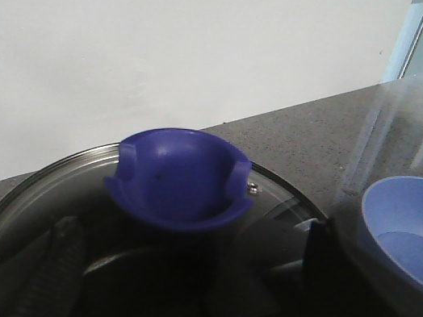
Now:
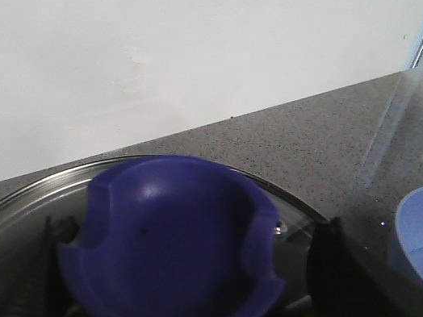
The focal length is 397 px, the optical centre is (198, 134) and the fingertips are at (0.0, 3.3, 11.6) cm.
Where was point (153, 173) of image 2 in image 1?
[164, 139]
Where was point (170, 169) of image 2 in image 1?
[176, 138]
